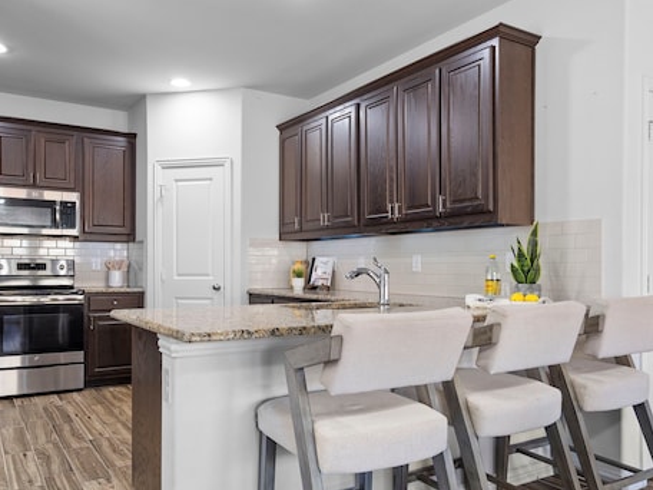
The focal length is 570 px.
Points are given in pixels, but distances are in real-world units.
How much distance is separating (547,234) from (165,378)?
84.4 inches

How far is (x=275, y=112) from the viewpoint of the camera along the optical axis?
16.8 feet

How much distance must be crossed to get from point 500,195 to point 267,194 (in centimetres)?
250

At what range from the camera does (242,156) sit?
4888mm

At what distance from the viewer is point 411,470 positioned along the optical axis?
7.68 feet

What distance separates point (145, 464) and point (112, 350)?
291 centimetres

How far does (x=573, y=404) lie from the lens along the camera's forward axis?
223 centimetres

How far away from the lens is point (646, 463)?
2780mm

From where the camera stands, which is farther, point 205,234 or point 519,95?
point 205,234

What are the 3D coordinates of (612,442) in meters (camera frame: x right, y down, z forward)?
(1.42, 0.98, 2.80)

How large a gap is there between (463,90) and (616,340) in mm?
1578

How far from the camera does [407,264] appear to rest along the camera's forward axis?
4105mm

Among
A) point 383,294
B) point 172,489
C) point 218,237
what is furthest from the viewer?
point 218,237

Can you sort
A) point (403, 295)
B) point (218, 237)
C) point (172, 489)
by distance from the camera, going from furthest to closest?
point (218, 237)
point (403, 295)
point (172, 489)

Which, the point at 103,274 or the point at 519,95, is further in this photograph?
the point at 103,274

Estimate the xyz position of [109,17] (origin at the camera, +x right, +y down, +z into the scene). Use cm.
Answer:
(-134, -140, 357)

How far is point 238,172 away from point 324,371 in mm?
3509

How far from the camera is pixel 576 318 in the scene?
2.04 m

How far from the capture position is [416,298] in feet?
12.2

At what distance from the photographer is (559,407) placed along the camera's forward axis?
204cm

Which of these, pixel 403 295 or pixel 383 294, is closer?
pixel 383 294

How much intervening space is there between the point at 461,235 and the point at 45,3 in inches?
113

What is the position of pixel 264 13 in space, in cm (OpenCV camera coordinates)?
(-38, -140, 352)
